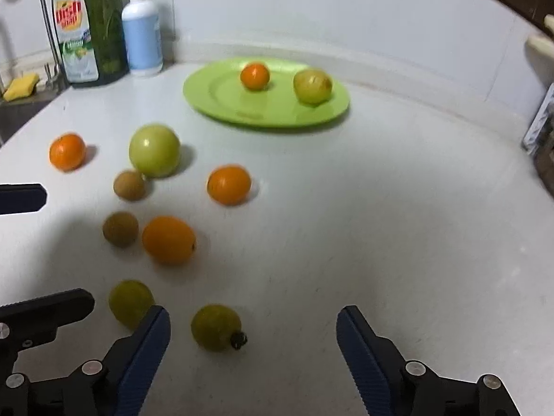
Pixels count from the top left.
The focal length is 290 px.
The orange at (x=169, y=240) is roughly 0.04 m across.
Looking through the camera, the orange at (x=169, y=240) is about 0.18 m away.
In terms of distance to the camera, between the green apple at (x=153, y=147) and the green plate the larger belongs to the green plate.
